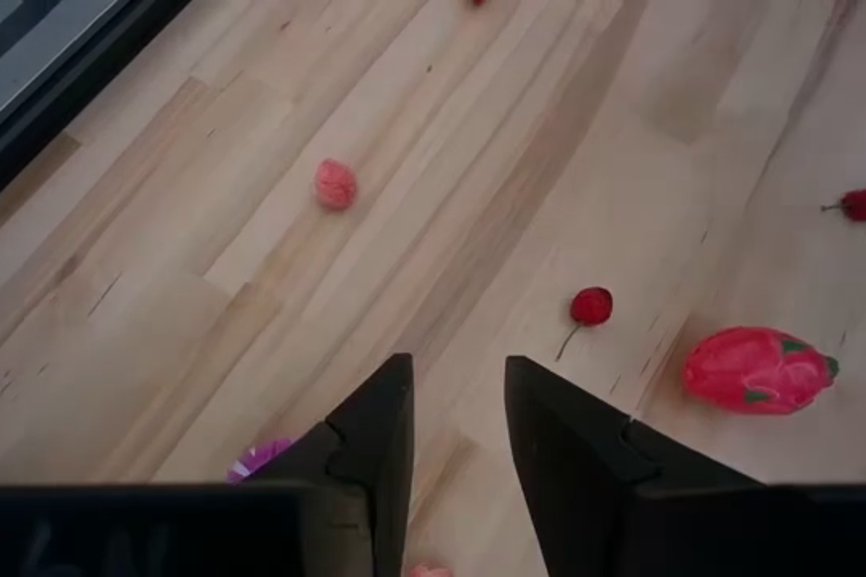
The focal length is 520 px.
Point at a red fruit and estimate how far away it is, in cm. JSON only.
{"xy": [756, 371], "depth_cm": 26.1}
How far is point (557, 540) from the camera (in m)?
0.080
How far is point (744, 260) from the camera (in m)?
0.325
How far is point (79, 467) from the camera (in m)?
0.270
